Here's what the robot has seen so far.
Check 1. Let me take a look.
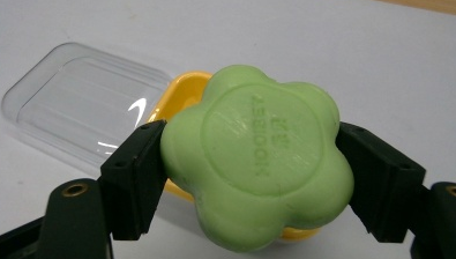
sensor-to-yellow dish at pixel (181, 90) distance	19.8 centimetres
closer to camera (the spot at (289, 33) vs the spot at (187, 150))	the spot at (187, 150)
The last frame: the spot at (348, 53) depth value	25.6 centimetres
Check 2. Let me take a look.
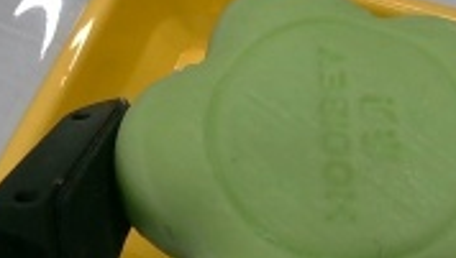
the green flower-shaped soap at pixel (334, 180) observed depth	6.9 centimetres
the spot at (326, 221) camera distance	6.8 centimetres
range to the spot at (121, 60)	14.4 centimetres
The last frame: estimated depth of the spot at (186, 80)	7.9 centimetres
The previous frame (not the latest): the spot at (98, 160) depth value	20.1 centimetres
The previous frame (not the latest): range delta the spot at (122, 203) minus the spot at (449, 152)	-13.4 centimetres
